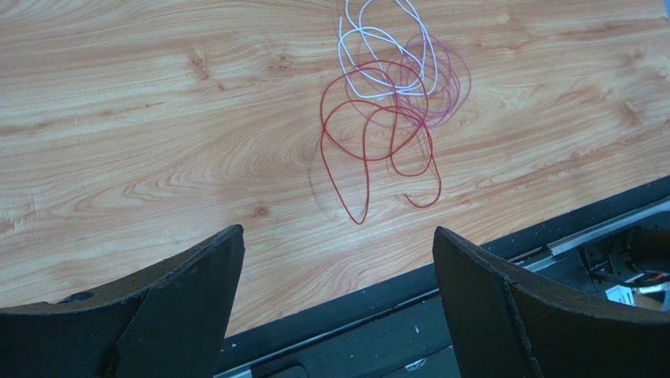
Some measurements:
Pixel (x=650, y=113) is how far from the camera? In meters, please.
0.552
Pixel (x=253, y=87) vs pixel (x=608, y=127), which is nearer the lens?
pixel (x=253, y=87)
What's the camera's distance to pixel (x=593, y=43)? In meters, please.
0.531
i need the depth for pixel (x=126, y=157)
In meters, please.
0.337
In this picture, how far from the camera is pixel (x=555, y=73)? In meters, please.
0.503
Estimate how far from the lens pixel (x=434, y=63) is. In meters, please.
0.446
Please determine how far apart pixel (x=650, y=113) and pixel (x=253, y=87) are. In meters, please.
0.631
